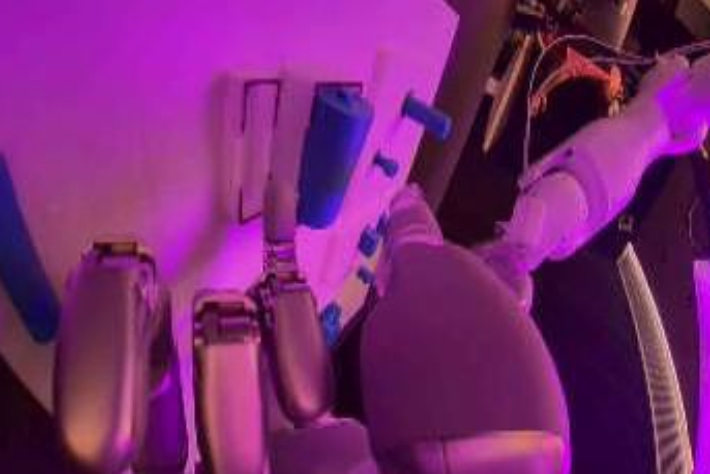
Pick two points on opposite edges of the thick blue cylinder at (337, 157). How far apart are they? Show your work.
Real size: about 2.9 cm
Opposite edges: (303, 150), (357, 162)
Size in pixels = sqrt((357 - 303)^2 + (162 - 150)^2) = 55 px
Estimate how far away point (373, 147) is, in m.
0.223
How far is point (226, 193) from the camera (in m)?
0.124
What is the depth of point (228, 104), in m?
0.103
